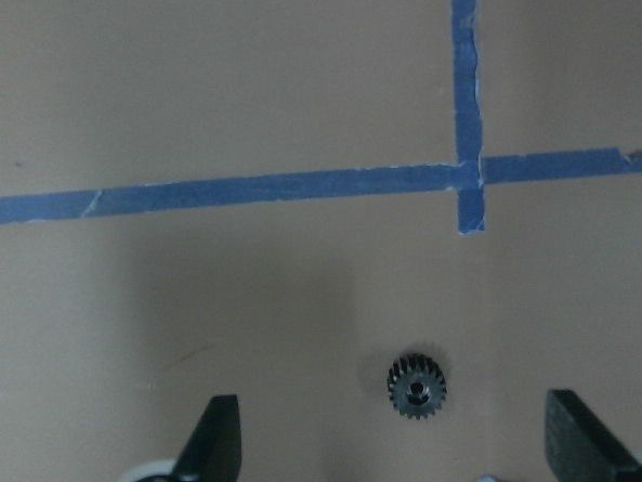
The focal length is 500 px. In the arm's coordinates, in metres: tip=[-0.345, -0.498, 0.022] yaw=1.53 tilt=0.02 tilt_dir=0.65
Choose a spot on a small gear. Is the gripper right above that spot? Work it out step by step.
Small gear: at (417, 389)
Spot straight below the gripper: (381, 359)
Offset right in the image ≈ 0.014 m
Offset up in the image ≈ -0.010 m
Image right, in the arm's axes = (cos(yaw), sin(yaw)) = (cos(1.53), sin(1.53)) = (0.041, 0.999)
Image up, in the arm's axes = (-sin(yaw), cos(yaw)) = (-0.999, 0.041)
Move = offset right · image right + offset up · image up = 0.014 · (0.041, 0.999) + (-0.010) · (-0.999, 0.041) = (0.011, 0.014) m
Goal = tip + move = (-0.345, -0.498) + (0.011, 0.014) = (-0.334, -0.484) m
Length of the move = √(0.011² + 0.014²) = 0.018 m
Lined up (within 0.02 m)? 0.018 < 0.02, so yes
